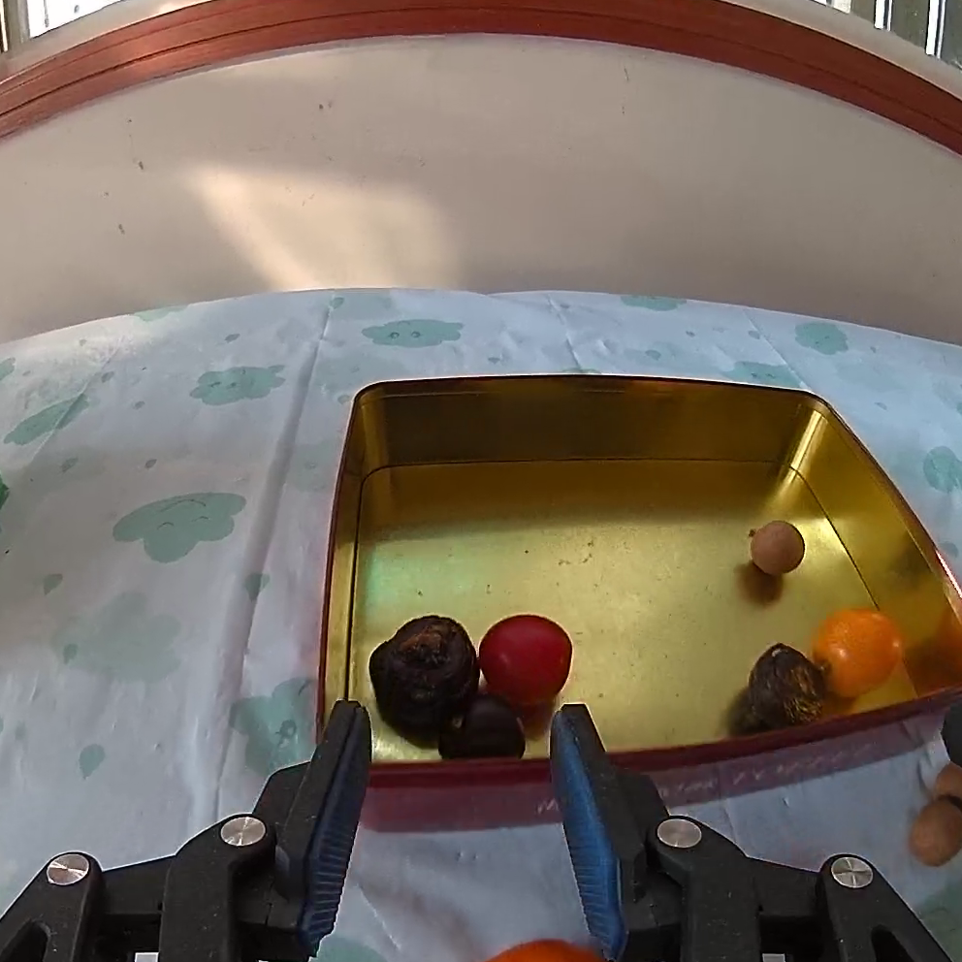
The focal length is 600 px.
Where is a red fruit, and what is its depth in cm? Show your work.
Position in the image: (527, 652)
Edge pixels: (525, 615), (525, 707)
Size in the image = 707 - 615 = 92 px
Real size ≈ 3.0 cm
Distance = focal length * real size / size in the image = 600 * 3.0 / 92 = 19.6 cm
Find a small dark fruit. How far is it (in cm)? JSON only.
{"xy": [785, 691], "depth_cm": 17.9}
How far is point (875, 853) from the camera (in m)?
0.156
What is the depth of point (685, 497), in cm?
27.6
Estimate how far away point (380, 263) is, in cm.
53.4
